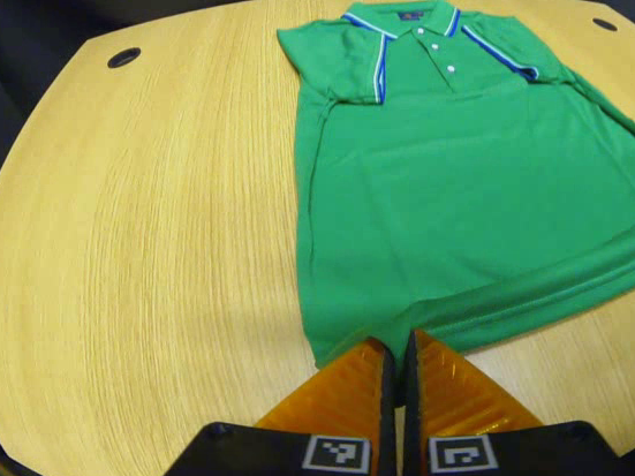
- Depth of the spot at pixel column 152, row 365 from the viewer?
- around 0.212 m
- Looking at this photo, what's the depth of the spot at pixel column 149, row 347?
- around 0.218 m
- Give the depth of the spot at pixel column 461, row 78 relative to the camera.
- around 0.321 m
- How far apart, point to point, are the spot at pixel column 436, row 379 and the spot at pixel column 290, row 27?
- around 0.499 m
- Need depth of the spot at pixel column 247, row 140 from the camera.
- around 0.302 m
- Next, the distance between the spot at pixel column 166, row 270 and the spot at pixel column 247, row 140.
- around 0.140 m
